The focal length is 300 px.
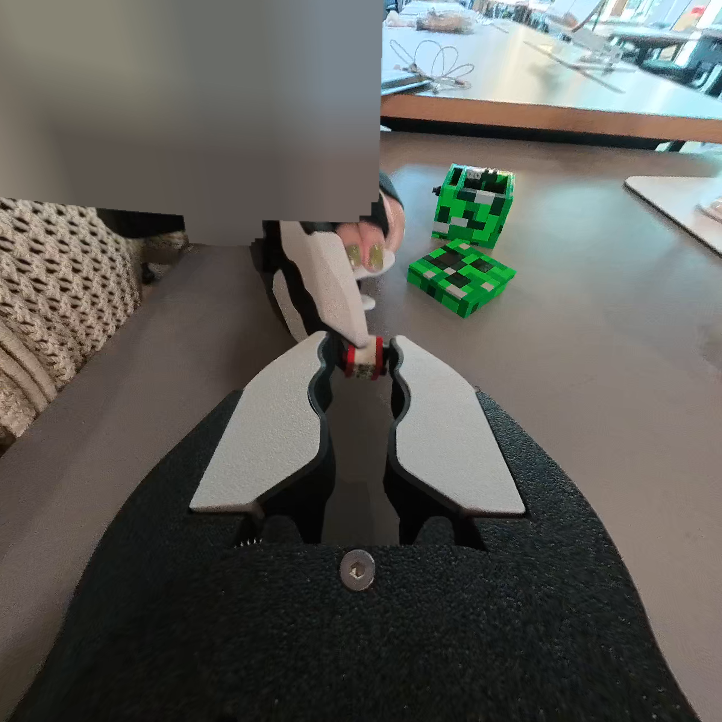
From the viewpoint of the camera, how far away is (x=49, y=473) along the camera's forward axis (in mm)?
158

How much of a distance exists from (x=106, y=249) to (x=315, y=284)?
17.0cm

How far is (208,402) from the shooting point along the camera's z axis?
7.38 inches

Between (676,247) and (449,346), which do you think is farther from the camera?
(676,247)

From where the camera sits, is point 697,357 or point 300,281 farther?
point 697,357

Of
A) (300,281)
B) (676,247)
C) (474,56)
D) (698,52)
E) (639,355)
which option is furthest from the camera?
(698,52)

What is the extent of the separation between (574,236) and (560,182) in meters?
0.15

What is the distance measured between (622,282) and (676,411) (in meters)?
0.14

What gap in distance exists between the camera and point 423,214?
351mm

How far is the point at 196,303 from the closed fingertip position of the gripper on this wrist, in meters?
0.17

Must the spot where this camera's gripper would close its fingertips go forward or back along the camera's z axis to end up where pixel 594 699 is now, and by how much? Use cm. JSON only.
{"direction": "back", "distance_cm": 10.5}

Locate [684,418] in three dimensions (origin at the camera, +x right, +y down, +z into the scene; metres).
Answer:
(0.203, 0.036, 0.190)

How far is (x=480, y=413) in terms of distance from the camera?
8.6 centimetres

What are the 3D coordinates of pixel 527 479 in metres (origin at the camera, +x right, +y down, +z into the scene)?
(0.037, 0.027, 0.068)

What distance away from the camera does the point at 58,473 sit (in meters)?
0.16

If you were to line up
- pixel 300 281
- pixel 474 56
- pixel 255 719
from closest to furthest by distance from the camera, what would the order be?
pixel 255 719 → pixel 300 281 → pixel 474 56

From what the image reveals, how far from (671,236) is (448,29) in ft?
5.34

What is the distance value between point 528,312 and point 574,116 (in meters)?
0.48

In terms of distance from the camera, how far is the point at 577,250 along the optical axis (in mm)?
310

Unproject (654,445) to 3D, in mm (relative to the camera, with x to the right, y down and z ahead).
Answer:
(172, 50, 178)

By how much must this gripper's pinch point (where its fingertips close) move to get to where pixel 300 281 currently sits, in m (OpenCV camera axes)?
(-0.036, -0.037, 0.035)

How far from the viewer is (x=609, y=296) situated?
26.4 cm

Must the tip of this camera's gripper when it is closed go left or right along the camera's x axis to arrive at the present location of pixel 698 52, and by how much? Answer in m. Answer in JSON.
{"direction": "right", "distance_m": 2.304}

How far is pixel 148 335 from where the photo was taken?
221 millimetres

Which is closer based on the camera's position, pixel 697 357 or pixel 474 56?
pixel 697 357

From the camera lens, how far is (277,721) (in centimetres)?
3.6

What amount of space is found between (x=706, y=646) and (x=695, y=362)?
0.595 feet
